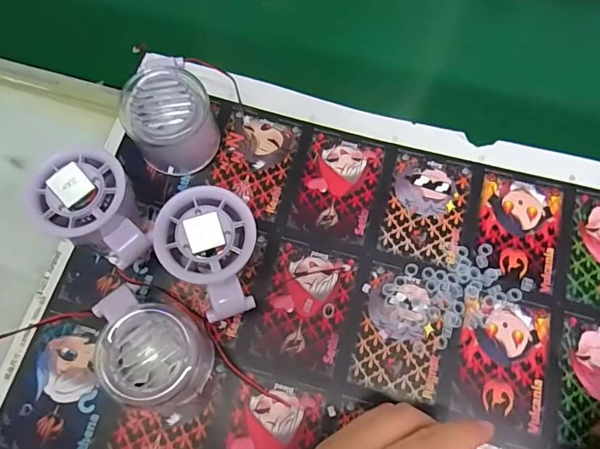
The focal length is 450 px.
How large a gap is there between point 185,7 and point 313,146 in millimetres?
393

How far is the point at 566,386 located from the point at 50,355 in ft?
1.097

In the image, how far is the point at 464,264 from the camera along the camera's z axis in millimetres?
314

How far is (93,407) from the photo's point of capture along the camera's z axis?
0.935 feet

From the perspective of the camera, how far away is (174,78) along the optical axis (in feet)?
0.954

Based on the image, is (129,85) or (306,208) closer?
(129,85)

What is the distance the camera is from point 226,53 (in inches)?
26.83

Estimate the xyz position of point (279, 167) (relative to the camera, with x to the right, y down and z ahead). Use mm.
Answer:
(-15, -44, 342)

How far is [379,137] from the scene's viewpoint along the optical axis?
0.351 metres

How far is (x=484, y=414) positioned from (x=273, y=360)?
138 mm

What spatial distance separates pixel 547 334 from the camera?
30.1 centimetres

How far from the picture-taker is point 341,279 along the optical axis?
0.314 meters

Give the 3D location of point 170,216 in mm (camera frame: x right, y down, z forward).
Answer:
(-78, -5, 270)

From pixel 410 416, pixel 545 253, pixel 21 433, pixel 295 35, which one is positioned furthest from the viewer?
pixel 295 35

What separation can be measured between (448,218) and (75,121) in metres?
0.295

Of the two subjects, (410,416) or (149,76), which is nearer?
(410,416)

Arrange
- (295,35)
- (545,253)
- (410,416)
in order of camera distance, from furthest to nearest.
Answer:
(295,35) → (545,253) → (410,416)

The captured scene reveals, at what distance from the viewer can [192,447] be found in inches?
10.96

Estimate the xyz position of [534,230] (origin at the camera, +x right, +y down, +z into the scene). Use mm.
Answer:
(170, 4, 325)

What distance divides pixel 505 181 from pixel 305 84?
49.8cm

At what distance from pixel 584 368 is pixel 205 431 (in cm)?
24.9

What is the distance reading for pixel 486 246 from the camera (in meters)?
0.320
